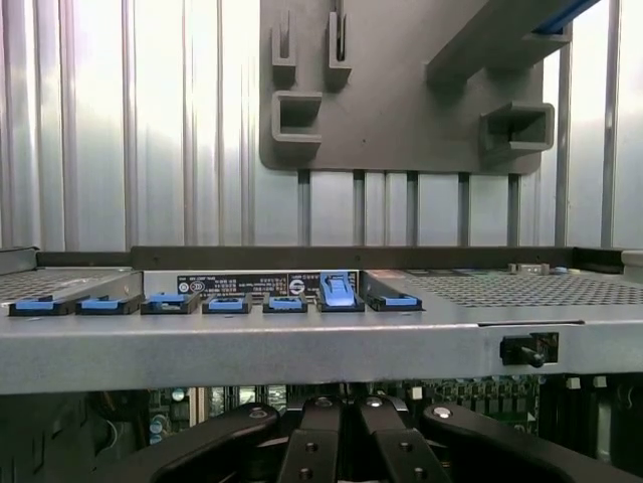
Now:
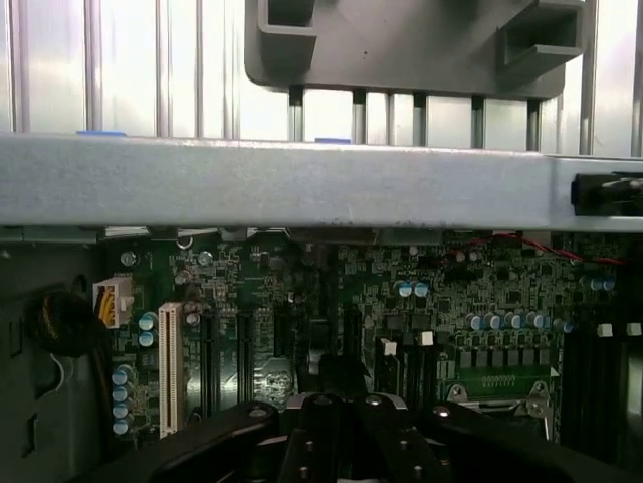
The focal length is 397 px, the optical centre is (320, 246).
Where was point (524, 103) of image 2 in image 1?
[506, 177]
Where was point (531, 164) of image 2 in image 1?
[469, 333]
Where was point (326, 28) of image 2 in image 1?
[329, 120]
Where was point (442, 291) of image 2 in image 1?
hidden
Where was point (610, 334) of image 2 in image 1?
[578, 387]
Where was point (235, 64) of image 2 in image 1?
[251, 153]
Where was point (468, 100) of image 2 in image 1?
[455, 176]
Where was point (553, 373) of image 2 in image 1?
[530, 418]
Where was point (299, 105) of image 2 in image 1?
[307, 183]
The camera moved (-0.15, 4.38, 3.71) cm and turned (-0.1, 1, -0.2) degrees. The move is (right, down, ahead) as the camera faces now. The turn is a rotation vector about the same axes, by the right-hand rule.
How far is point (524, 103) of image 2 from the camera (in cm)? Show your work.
Same point in image 1: (506, 177)
Lens distortion: small
Without the rotation = (506, 177) rotated by (0.1, -1, 0.2) degrees = (498, 177)
Parallax in y = 177 - 103 = 74 px
Pixels from centre = 177 - 246 = -69 px
Depth = (focal length * move down - pixels from centre * move ahead) / parallax = (397 * 4.38 - (-69) * 3.71) / 74 = (1738.86 - (-255.99)) / 74 = 1994.85 / 74 = 27.0 cm
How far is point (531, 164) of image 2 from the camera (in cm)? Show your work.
Same point in image 1: (469, 333)
Lens distortion: small
Without the rotation = (469, 333) rotated by (0.1, -1, 0.2) degrees = (461, 332)
Parallax in y = 332 - 164 = 168 px
Pixels from centre = 332 - 246 = 86 px
Depth = (focal length * move down - pixels from centre * move ahead) / parallax = (397 * 4.38 - 86 * 3.71) / 168 = (1738.86 - 319.06) / 168 = 1419.8 / 168 = 8.5 cm
